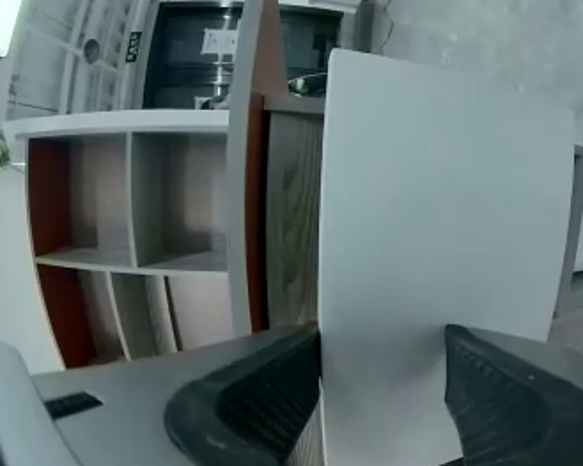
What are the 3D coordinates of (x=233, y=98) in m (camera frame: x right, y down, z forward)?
(-0.035, -0.071, 0.138)

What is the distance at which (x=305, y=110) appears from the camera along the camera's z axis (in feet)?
0.581

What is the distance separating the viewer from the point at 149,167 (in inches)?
21.15

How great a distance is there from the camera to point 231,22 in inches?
112.71

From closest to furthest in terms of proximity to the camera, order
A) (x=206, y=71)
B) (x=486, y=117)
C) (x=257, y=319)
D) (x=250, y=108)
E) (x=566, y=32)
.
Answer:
(x=486, y=117) → (x=250, y=108) → (x=257, y=319) → (x=566, y=32) → (x=206, y=71)

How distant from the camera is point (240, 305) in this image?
16.4cm

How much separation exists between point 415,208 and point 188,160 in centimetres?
59.3

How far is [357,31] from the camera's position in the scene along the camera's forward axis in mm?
2448

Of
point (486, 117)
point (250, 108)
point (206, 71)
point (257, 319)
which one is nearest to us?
point (486, 117)

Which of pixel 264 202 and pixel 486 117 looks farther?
pixel 264 202

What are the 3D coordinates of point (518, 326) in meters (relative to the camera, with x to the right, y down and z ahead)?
(0.097, 0.047, 0.090)

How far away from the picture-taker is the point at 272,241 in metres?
0.213

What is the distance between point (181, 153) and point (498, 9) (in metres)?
1.184

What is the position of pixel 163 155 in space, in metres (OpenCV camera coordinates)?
(-0.286, -0.161, 0.581)

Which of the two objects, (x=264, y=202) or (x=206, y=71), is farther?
(x=206, y=71)

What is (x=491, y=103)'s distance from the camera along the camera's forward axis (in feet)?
0.247

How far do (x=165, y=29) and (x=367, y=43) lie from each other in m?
2.601

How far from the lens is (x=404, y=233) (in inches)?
3.68

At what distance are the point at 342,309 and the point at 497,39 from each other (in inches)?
45.41

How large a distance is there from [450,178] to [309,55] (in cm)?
357.0

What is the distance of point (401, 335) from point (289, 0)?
3874 millimetres

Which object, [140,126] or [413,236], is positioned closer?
[413,236]

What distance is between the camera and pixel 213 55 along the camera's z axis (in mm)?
3003
